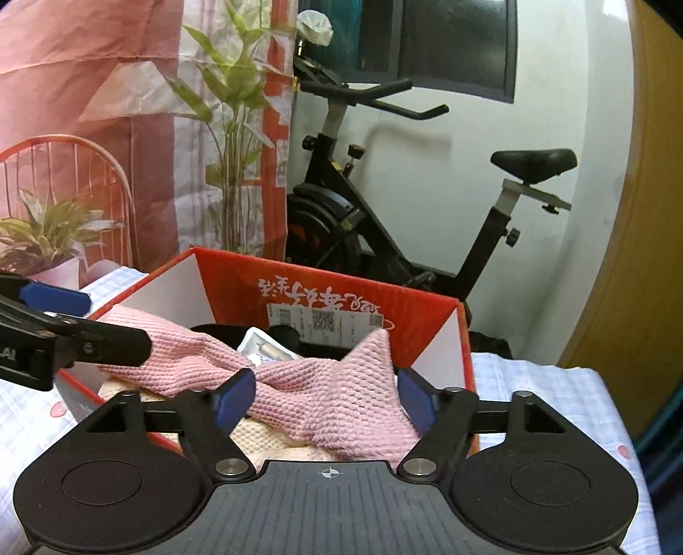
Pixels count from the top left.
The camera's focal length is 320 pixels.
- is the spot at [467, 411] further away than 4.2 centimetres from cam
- yes
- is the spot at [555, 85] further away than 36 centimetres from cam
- yes
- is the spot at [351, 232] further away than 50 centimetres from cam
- yes
